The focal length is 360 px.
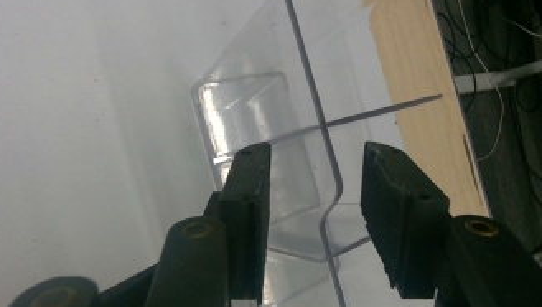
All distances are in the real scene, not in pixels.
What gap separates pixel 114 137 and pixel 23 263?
0.061m

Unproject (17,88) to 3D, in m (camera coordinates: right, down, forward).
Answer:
(-0.106, -0.027, 0.153)

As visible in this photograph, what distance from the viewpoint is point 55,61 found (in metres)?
0.160

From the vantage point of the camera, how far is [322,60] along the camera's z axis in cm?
22.6

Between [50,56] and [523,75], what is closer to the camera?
[50,56]

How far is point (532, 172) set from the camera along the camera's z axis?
1479mm

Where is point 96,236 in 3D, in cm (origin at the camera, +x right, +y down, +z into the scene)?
(-7.6, 3.6, 15.9)

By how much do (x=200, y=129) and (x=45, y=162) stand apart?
0.069 meters

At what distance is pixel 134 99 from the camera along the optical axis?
6.81 inches

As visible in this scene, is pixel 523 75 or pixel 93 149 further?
pixel 523 75

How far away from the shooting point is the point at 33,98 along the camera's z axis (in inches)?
6.09

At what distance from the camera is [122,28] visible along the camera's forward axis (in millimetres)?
174

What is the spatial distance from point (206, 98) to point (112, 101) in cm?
4.5

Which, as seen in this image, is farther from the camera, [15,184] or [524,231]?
[524,231]

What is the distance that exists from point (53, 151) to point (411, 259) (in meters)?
0.148

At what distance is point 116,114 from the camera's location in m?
0.168

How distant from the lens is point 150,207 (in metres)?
0.170

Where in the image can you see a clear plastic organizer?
[307,144]
